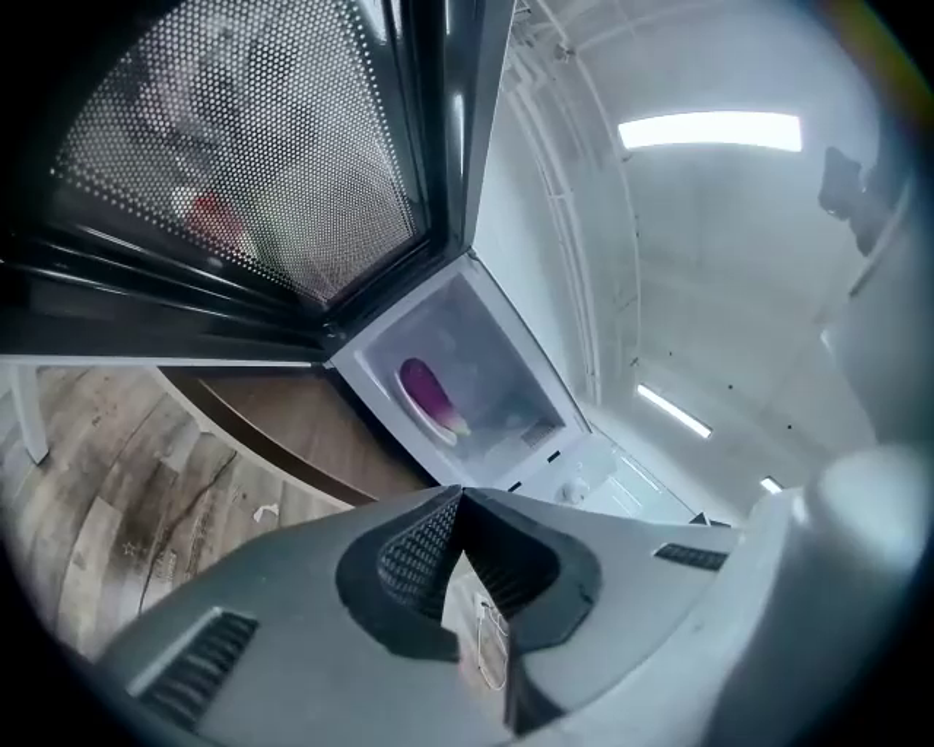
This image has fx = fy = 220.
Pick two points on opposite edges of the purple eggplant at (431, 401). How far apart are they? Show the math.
Actual size ≈ 13.0 cm
Opposite edges: (405, 362), (452, 431)
Apparent size = √((452 - 405)² + (431 - 362)²) = 83 px
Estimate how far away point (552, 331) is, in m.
3.207
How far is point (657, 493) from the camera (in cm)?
273.4
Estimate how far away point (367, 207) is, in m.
0.121
